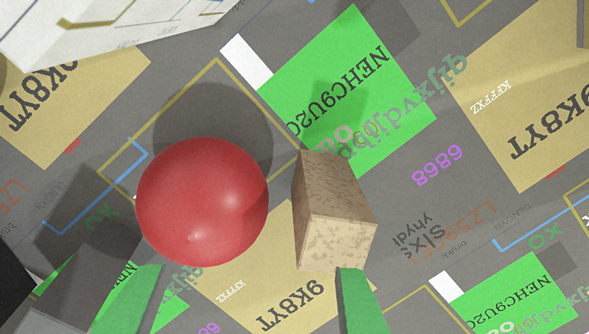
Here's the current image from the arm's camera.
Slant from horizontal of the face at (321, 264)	0°
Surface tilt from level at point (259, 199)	65°
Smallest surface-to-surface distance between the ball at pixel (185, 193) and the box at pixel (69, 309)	3 centimetres
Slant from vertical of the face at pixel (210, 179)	40°
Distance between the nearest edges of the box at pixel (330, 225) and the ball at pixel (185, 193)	1 centimetre
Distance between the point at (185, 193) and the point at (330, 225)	5 centimetres
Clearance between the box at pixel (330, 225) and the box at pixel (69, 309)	9 centimetres
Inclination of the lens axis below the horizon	67°
